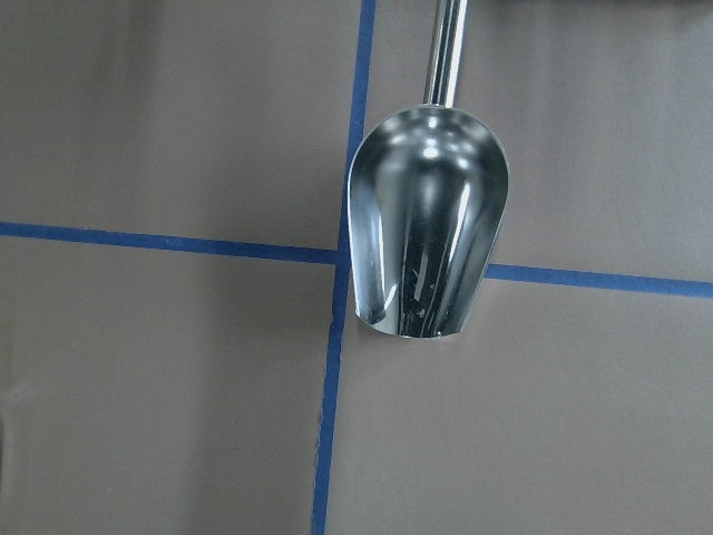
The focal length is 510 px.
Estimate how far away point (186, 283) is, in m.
0.367
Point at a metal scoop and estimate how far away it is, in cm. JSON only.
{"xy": [429, 233], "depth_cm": 32.5}
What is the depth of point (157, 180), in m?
0.370
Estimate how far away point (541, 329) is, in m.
0.346
